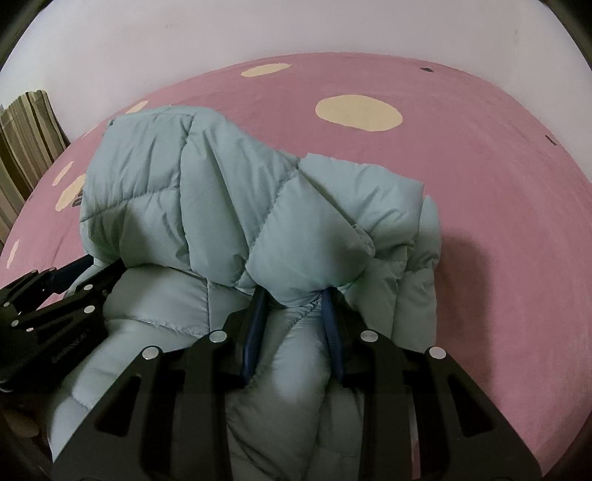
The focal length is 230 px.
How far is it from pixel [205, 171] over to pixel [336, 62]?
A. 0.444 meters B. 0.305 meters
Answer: A. 0.444 meters
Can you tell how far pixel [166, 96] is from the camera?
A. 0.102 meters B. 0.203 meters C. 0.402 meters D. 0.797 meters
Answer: C. 0.402 meters
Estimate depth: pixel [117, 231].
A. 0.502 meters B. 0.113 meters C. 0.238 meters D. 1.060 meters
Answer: B. 0.113 meters
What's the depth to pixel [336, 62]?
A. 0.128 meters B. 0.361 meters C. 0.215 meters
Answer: B. 0.361 meters
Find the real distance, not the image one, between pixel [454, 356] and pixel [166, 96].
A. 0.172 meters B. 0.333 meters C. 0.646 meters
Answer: C. 0.646 meters
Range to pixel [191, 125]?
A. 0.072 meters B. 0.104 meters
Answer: B. 0.104 meters
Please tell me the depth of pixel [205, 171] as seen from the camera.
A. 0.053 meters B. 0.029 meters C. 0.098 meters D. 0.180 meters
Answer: C. 0.098 meters
